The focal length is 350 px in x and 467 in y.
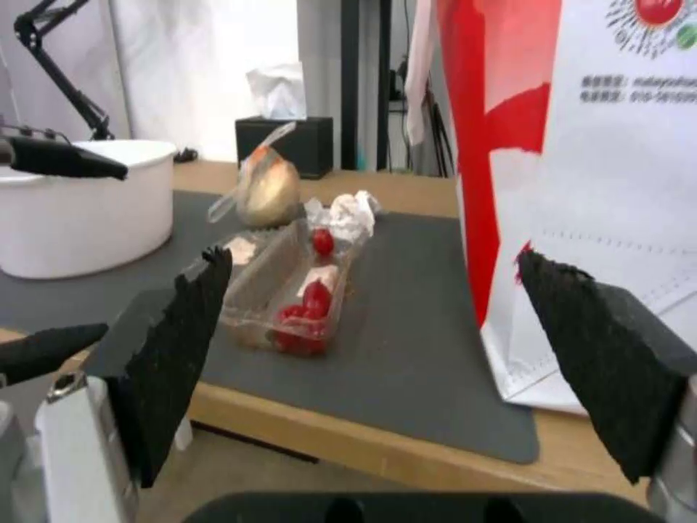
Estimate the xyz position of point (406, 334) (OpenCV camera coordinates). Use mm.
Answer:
(53, 51, 324)

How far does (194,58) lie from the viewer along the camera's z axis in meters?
0.95

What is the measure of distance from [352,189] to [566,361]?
654 millimetres

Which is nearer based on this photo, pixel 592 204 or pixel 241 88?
pixel 592 204

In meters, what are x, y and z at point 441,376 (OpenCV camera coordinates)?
(0.074, 0.069, 0.279)

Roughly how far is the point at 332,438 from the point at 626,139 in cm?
22.6

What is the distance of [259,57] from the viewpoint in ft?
2.94

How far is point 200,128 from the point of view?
3.275ft

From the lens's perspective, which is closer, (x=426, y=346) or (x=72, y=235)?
(x=426, y=346)

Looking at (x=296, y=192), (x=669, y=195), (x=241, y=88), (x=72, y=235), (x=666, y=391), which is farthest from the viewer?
(x=241, y=88)

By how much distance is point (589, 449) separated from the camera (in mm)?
227

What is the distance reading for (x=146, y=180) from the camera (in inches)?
16.54

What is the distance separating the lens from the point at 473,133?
0.867ft

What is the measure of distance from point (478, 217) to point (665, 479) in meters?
0.21

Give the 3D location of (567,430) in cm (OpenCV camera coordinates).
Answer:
(14.9, 8.7, 23.8)

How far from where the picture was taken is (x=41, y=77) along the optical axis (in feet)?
3.48

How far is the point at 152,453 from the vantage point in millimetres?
76

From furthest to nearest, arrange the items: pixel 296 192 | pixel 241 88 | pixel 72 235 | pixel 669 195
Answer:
pixel 241 88
pixel 296 192
pixel 72 235
pixel 669 195

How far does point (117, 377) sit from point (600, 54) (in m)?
0.25

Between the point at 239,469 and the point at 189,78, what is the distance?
3.125 ft

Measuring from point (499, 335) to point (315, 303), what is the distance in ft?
0.49

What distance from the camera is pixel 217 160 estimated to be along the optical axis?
999 mm

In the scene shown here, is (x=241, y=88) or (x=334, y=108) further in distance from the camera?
(x=334, y=108)
